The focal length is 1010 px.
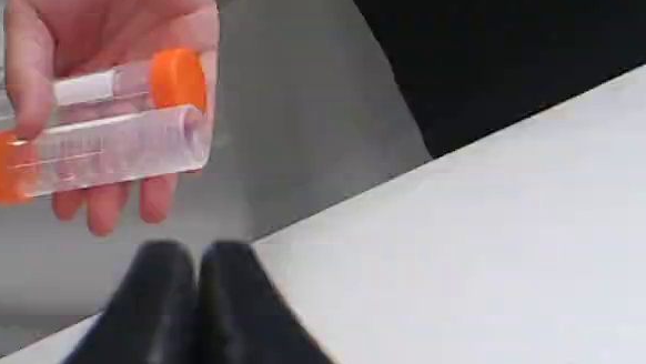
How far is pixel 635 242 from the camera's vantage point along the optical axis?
53.9 centimetres

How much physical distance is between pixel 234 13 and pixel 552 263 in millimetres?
580

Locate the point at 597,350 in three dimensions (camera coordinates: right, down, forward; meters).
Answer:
(0.121, 0.073, 0.485)

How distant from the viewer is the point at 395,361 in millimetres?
539

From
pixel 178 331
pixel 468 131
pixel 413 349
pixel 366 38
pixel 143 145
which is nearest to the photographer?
pixel 178 331

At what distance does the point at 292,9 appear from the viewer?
1.054 m

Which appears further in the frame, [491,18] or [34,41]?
[491,18]

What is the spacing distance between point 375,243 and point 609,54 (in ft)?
0.773

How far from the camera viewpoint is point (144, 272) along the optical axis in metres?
0.104

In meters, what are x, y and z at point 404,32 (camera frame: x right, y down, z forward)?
(0.061, -0.112, 0.765)

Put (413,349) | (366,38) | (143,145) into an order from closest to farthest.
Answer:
(143,145), (413,349), (366,38)

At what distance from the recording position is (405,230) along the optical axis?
2.124 feet

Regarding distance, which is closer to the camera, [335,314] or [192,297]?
[192,297]

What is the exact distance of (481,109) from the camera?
771mm

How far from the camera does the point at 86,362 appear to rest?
87mm

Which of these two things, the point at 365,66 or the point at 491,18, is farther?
the point at 365,66

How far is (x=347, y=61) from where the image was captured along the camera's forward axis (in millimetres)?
1096

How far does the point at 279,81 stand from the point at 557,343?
0.646 metres

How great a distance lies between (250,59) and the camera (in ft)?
3.542

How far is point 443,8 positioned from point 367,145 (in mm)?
422

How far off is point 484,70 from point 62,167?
1.429 ft

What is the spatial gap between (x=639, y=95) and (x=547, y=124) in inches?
2.27

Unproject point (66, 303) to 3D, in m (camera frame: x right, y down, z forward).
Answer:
(-0.311, 0.148, 1.222)
